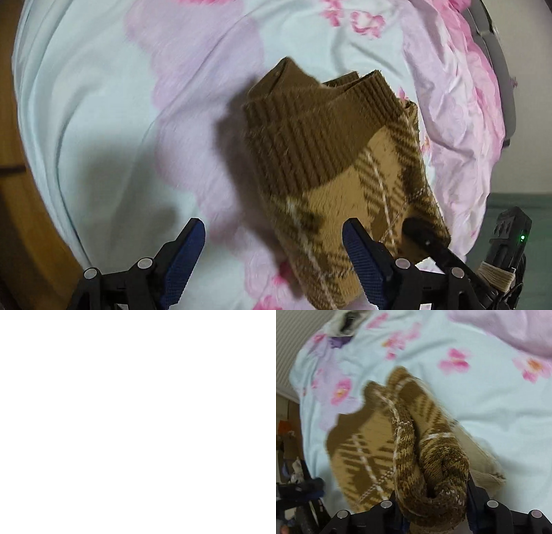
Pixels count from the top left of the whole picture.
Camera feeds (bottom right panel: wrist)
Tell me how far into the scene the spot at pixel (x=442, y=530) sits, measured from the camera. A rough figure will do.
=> Approx. 0.07 m.
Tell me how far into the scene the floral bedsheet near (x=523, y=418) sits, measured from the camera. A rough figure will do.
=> Approx. 0.15 m.
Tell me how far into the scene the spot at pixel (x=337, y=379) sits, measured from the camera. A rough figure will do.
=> Approx. 0.41 m.
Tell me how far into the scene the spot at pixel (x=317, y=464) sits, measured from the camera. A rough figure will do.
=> Approx. 0.32 m.
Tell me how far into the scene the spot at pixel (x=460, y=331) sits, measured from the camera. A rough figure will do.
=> Approx. 0.22 m.
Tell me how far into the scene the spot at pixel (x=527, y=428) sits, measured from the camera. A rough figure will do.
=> Approx. 0.14 m.
